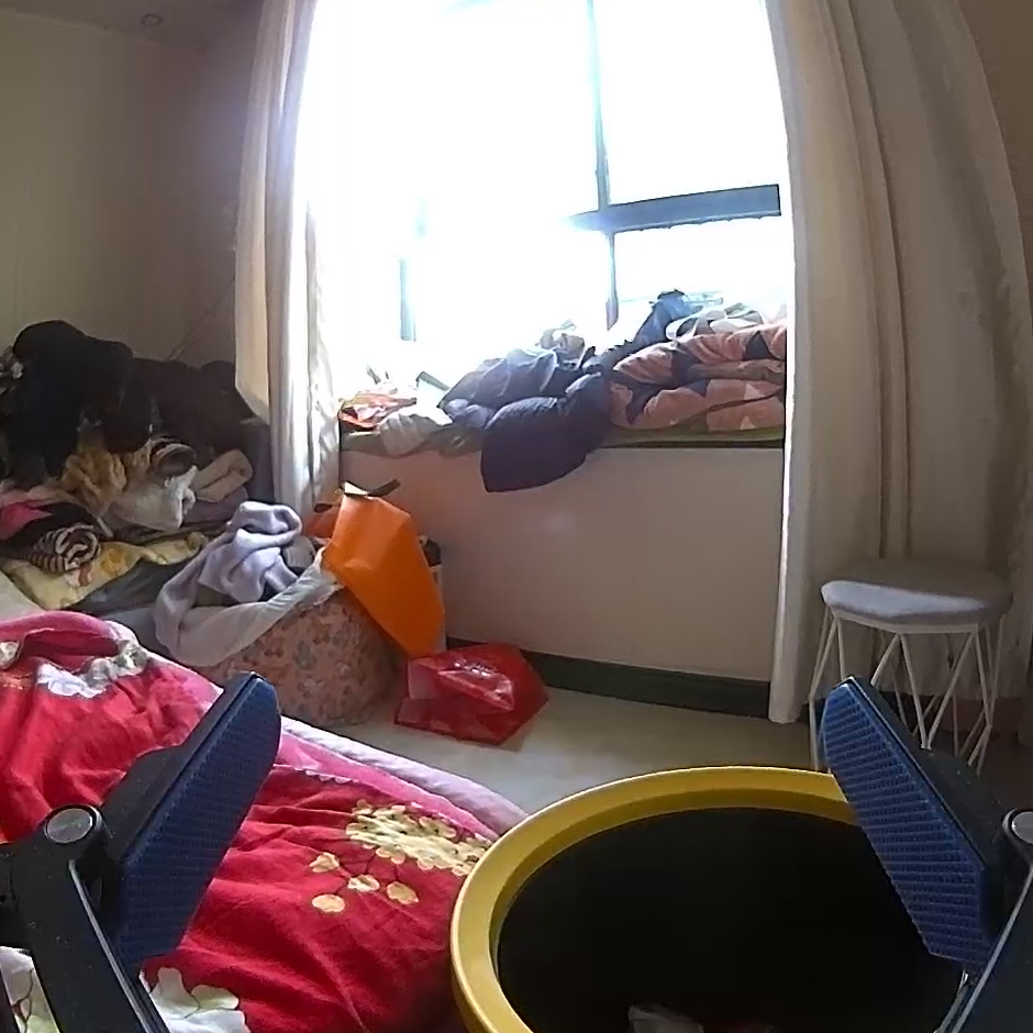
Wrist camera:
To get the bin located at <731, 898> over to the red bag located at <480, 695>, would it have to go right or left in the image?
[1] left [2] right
[1] left
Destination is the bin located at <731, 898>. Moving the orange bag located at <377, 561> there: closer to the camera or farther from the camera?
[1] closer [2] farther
[1] closer
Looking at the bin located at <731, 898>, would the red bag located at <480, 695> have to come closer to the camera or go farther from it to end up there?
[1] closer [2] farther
[1] closer
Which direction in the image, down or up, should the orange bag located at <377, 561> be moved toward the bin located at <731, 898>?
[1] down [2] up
[1] down
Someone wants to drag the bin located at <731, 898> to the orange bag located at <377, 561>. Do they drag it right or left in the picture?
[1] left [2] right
[1] left
